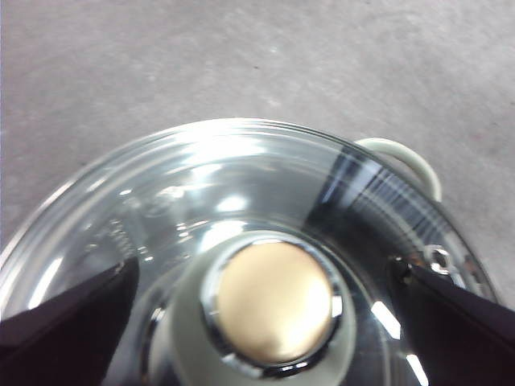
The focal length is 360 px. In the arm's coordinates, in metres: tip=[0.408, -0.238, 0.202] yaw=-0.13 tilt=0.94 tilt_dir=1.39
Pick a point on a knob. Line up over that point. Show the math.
Knob: pixel (273, 301)
Going straight down, the gripper lands at: (263, 267)
Error right in the picture: about 0.004 m
Error up in the picture: about -0.014 m
Picture right, in the arm's axes = (cos(yaw), sin(yaw)) = (cos(-0.13), sin(-0.13)) = (0.992, -0.130)
Picture up, in the arm's axes = (-sin(yaw), cos(yaw)) = (0.130, 0.992)
Move = error right * picture right + error up * picture up = 0.004 * (0.992, -0.130) + (-0.014) * (0.130, 0.992) = (0.002, -0.014) m
Target = tip + move = (0.408, -0.238) + (0.002, -0.014) = (0.410, -0.252) m
Length of the move = sqrt(0.002^2 + (-0.014)^2) = 0.014 m
Lined up already (within 0.02 m)? 0.014 < 0.02, so yes
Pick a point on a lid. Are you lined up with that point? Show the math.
Lid: pixel (202, 178)
Going straight down, the gripper lands at: (263, 267)
Error right in the picture: about -0.033 m
Error up in the picture: about 0.080 m
Picture right, in the arm's axes = (cos(yaw), sin(yaw)) = (cos(-0.13), sin(-0.13)) = (0.992, -0.130)
Picture up, in the arm's axes = (-sin(yaw), cos(yaw)) = (0.130, 0.992)
Move = error right * picture right + error up * picture up = -0.033 * (0.992, -0.130) + 0.080 * (0.130, 0.992) = (-0.022, 0.084) m
Target = tip + move = (0.408, -0.238) + (-0.022, 0.084) = (0.386, -0.154) m
Length of the move = sqrt((-0.022)^2 + 0.084^2) = 0.087 m
Lined up (within 0.02 m)? 0.087 >= 0.02, so no
